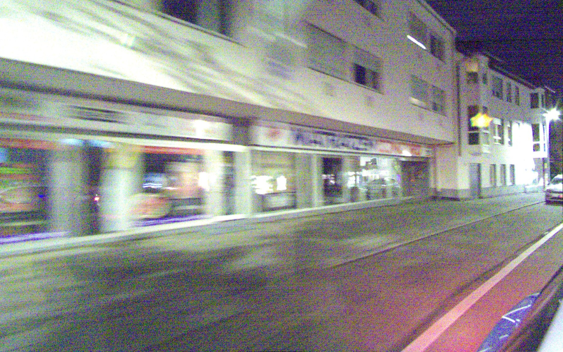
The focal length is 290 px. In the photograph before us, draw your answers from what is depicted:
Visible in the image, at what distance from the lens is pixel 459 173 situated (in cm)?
1693

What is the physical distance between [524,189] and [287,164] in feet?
76.3

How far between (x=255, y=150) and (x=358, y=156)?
229 inches

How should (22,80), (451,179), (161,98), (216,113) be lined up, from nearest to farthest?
1. (22,80)
2. (161,98)
3. (216,113)
4. (451,179)

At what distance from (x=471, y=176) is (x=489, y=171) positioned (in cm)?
271

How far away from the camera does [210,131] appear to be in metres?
7.86

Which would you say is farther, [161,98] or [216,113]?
[216,113]

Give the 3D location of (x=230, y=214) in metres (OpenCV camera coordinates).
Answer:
(-1.48, 1.26, 9.21)

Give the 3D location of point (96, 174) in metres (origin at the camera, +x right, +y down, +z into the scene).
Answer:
(-4.20, 0.04, 6.75)

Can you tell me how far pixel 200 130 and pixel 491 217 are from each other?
10.3 meters

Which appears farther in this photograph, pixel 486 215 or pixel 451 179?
pixel 451 179

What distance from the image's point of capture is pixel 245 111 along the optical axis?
8122 mm

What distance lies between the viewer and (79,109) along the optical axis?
5.84m

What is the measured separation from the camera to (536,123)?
2615 cm

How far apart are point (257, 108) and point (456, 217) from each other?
25.4 feet

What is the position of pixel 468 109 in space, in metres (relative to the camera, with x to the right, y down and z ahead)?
(11.64, -3.69, 17.74)

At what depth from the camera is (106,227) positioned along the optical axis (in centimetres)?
656

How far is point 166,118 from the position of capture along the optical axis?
23.2 ft

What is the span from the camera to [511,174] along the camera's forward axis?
21533mm

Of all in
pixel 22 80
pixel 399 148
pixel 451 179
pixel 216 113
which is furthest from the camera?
pixel 451 179

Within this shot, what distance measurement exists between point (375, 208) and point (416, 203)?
3855 mm

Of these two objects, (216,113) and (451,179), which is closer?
(216,113)

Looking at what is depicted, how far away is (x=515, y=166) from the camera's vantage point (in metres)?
22.6
